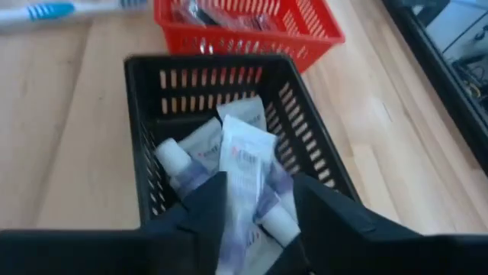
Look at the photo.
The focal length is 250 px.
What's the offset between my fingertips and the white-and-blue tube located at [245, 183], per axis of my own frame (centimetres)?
0.8cm left, 2.2cm down, 3.5cm forward
